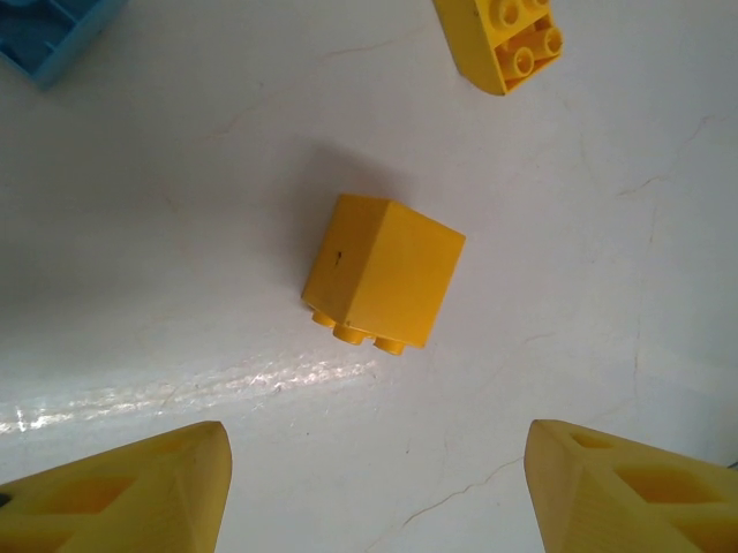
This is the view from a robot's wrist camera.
To keep away from the light blue lego near 52,35, should the gripper head left or head right?
right

In the frame, is the yellow lego near 383,272 to the right or to the left of the light blue lego near 52,35?
right

For moving the light blue lego near 52,35 to the yellow lego near 383,272, state the direction in the image: up or down.
down

